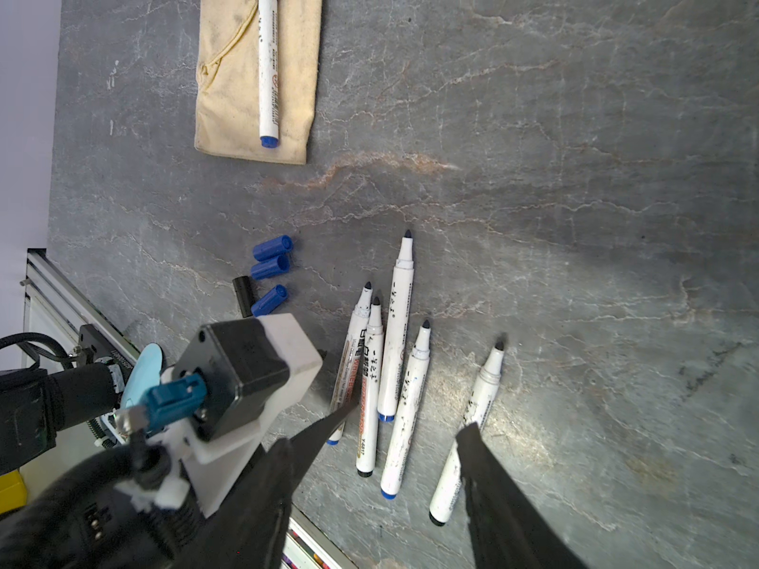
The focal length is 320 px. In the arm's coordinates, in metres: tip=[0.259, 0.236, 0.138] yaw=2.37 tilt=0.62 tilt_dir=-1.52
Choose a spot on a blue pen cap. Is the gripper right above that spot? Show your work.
Blue pen cap: pixel (279, 245)
Spot straight below the gripper: (465, 346)
Offset right in the picture ~ -0.147 m
Offset up in the picture ~ 0.062 m
Picture right, in the arm's axes = (cos(yaw), sin(yaw)) = (cos(2.37), sin(2.37)) = (-0.717, 0.697)
Picture up, in the arm's axes = (-sin(yaw), cos(yaw)) = (-0.697, -0.717)
Move = offset right * picture right + offset up * picture up = -0.147 * (-0.717, 0.697) + 0.062 * (-0.697, -0.717) = (0.062, -0.147) m
New position = tip + move = (0.259, 0.236) + (0.062, -0.147) = (0.321, 0.089) m
Distance to move = sqrt(0.062**2 + (-0.147)**2) = 0.160 m
Lined up (within 0.02 m)? 0.160 >= 0.02, so no
